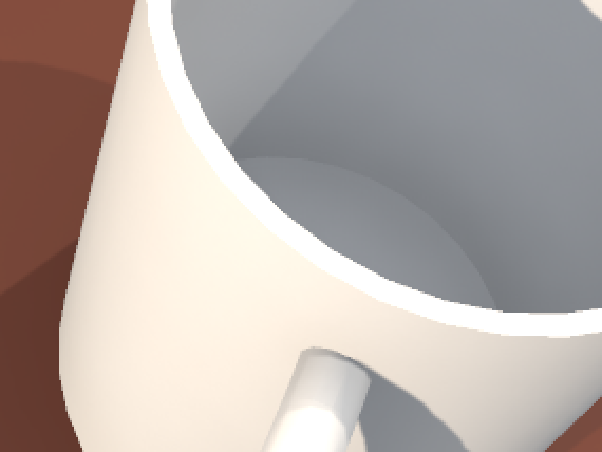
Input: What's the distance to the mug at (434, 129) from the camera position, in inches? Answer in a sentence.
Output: The estimated depth of the mug at (434, 129) from the camera is 11.9 in.
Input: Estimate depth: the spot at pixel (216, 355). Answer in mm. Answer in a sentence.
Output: The distance between the lens and the spot at pixel (216, 355) is 218 mm.
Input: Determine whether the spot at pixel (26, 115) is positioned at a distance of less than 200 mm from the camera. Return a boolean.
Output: false
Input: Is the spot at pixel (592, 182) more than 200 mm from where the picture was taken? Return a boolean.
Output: true
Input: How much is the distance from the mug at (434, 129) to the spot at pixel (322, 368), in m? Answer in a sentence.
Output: The segment joining the mug at (434, 129) and the spot at pixel (322, 368) has a length of 0.113 m.
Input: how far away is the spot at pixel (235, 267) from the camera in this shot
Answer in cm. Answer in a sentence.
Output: The spot at pixel (235, 267) appears at a camera distance of 19.8 cm.
